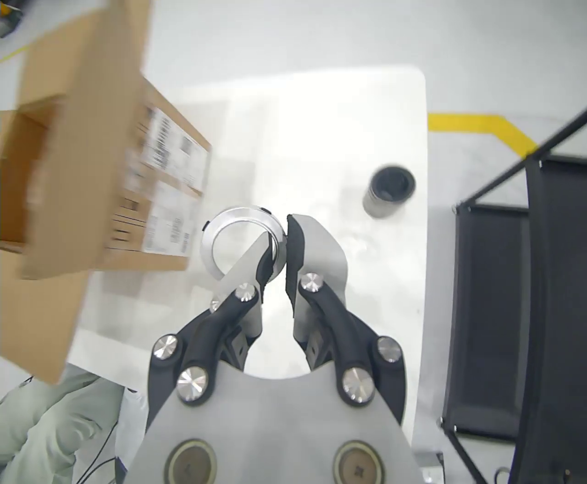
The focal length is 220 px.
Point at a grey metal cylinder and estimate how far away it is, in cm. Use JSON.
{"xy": [392, 185], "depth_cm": 25.3}
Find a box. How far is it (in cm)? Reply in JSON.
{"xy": [98, 178], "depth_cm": 19.4}
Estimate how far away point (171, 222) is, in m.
0.33
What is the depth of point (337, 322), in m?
0.07
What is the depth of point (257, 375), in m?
0.32
